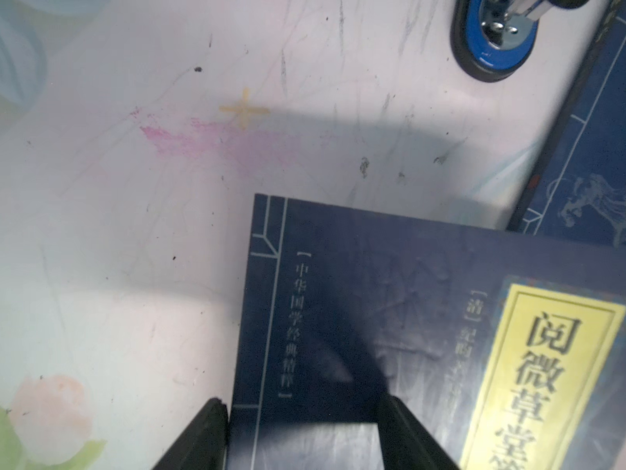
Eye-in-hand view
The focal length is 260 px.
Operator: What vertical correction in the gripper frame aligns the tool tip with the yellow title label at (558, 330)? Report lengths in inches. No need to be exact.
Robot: up by 1
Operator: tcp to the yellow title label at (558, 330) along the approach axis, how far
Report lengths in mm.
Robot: 8
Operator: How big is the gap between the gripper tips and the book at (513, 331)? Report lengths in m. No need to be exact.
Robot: 0.08
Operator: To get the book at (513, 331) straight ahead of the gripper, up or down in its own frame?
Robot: up
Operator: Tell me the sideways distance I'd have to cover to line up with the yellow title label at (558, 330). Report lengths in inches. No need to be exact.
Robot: right by 4
